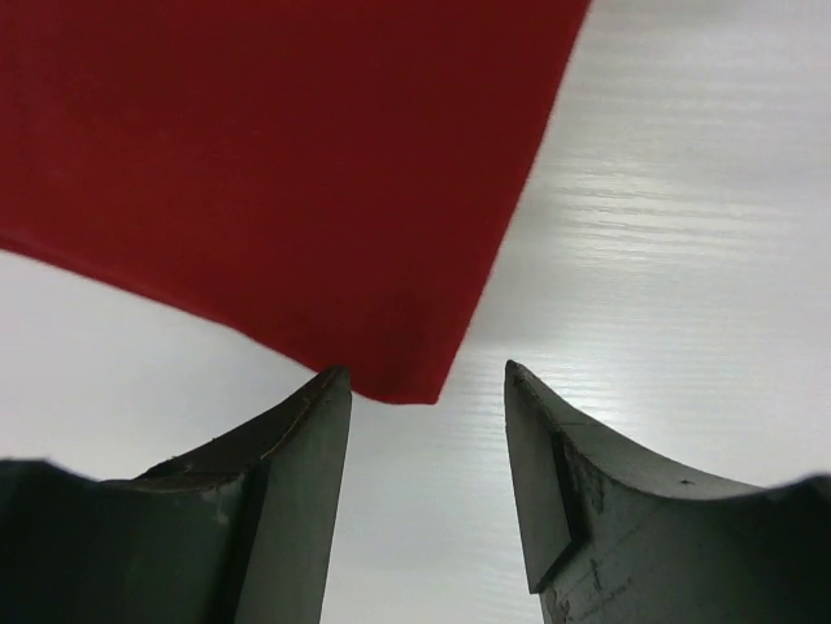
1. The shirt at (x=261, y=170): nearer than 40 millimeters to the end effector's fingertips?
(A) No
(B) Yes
(A) No
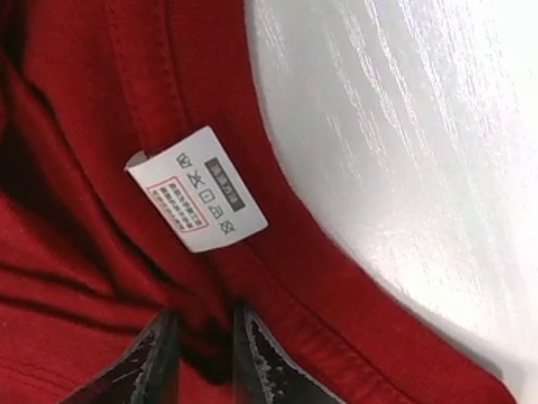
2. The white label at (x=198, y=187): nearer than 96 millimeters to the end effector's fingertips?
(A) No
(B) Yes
(B) Yes
